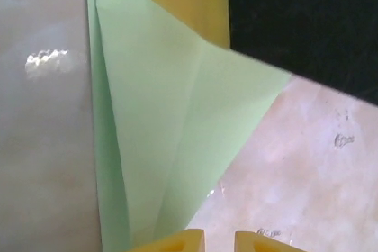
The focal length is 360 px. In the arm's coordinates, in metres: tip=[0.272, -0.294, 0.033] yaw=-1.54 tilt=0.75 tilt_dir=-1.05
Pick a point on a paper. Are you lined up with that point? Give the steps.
Paper: pixel (170, 114)
Spot straight below the gripper: (182, 223)
Offset right in the image: about -0.003 m
Offset up in the image: about 0.034 m
Image right, in the arm's axes = (cos(yaw), sin(yaw)) = (cos(-1.54), sin(-1.54)) = (0.031, -1.000)
Image up, in the arm's axes = (-sin(yaw), cos(yaw)) = (1.000, 0.031)
Move = offset right * image right + offset up * image up = -0.003 * (0.031, -1.000) + 0.034 * (1.000, 0.031) = (0.034, 0.004) m
New position = tip + move = (0.272, -0.294) + (0.034, 0.004) = (0.306, -0.290) m
Distance to move = sqrt(0.034^2 + 0.004^2) = 0.034 m
Lined up (within 0.02 m)? 0.034 >= 0.02, so no
